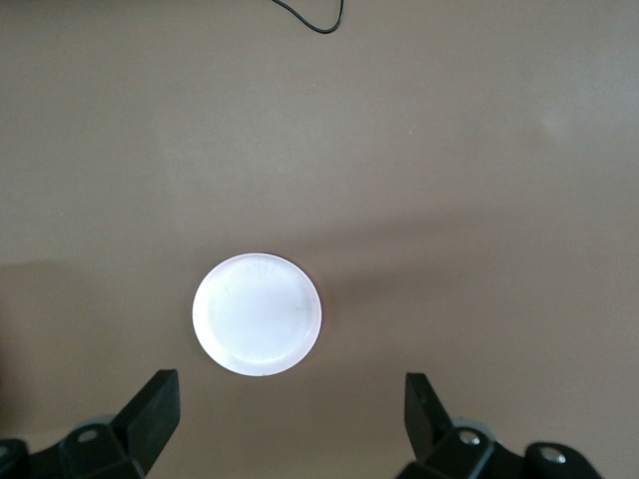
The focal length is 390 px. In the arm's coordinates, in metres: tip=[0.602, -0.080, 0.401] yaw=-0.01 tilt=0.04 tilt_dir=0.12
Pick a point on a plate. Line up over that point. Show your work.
Plate: pixel (256, 303)
Going straight down, the gripper lands at: (301, 251)
Error right in the image ~ -0.068 m
Error up in the image ~ -0.077 m
Image right, in the arm's axes = (cos(yaw), sin(yaw)) = (cos(-0.01), sin(-0.01)) = (1.000, -0.010)
Image up, in the arm's axes = (-sin(yaw), cos(yaw)) = (0.010, 1.000)
Move = error right * image right + error up * image up = -0.068 * (1.000, -0.010) + (-0.077) * (0.010, 1.000) = (-0.069, -0.076) m
Goal = tip + move = (0.602, -0.080) + (-0.069, -0.076) = (0.533, -0.156) m
Length of the move = sqrt((-0.069)**2 + (-0.076)**2) = 0.103 m
Lined up already (within 0.02 m)? 0.103 >= 0.02, so no
